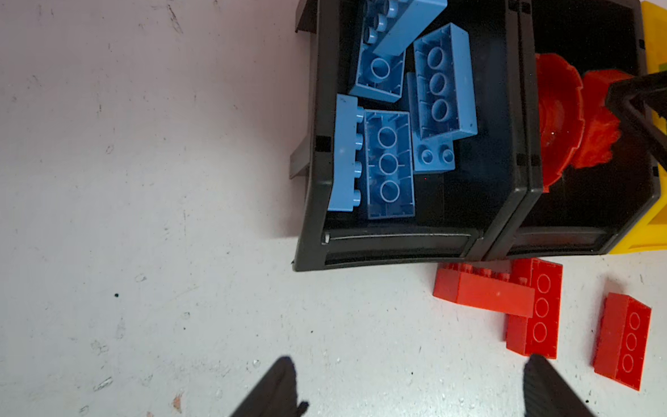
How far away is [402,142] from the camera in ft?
0.80

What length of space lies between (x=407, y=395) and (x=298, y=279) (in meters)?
0.10

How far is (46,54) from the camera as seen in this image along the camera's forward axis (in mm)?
221

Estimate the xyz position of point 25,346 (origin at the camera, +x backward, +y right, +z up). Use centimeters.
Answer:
(-21.7, -13.8, -5.7)

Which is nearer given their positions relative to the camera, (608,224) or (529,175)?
(529,175)

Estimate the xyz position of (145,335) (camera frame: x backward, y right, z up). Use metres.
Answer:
(-0.228, -0.092, -0.059)

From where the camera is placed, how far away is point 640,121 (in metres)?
0.20

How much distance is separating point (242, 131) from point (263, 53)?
50 mm

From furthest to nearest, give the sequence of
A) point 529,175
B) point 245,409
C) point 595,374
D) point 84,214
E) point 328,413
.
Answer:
point 595,374
point 328,413
point 84,214
point 529,175
point 245,409

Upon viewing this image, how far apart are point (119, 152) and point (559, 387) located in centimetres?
22.7

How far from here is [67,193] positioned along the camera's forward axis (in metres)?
0.22

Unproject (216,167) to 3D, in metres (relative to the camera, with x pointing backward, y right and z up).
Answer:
(-0.237, -0.065, 0.024)

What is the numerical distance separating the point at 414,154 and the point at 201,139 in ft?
0.42

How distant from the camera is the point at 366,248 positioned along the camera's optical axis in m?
0.22

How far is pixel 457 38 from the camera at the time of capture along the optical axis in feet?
0.71

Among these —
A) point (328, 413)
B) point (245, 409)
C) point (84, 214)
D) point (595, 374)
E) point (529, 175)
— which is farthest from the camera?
point (595, 374)

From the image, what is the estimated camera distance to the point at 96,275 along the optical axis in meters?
0.22

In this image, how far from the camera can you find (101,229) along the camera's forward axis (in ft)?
0.74

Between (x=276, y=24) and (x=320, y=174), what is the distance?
12.9 centimetres

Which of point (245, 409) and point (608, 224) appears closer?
point (245, 409)

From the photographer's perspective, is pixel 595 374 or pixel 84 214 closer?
pixel 84 214

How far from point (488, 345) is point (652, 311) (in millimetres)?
190

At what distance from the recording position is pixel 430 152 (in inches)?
9.52
